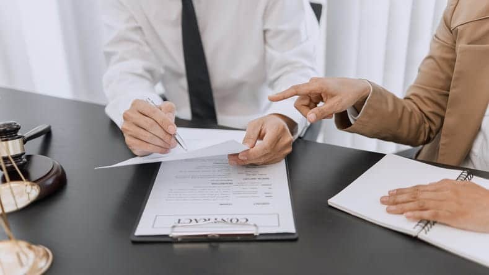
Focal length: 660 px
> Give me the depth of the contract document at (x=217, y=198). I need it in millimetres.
951 millimeters
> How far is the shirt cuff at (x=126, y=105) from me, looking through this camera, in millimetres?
1278 millimeters
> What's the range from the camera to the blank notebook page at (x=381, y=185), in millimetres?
965 millimeters
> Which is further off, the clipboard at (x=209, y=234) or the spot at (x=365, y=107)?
the spot at (x=365, y=107)
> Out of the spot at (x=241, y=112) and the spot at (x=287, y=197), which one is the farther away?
the spot at (x=241, y=112)
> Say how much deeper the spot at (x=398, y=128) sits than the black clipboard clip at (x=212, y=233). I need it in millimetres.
380 millimeters
